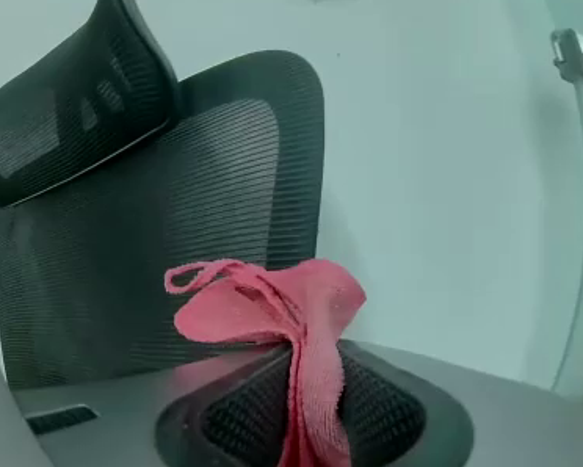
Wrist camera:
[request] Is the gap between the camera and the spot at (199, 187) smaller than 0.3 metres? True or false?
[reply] true
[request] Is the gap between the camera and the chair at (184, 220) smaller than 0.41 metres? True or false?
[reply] true
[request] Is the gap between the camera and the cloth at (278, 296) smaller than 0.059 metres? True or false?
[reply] false
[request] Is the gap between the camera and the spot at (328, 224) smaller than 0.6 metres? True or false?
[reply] true
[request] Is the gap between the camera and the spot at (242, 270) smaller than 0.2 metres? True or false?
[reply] true
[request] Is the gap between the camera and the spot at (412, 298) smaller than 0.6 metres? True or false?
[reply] true
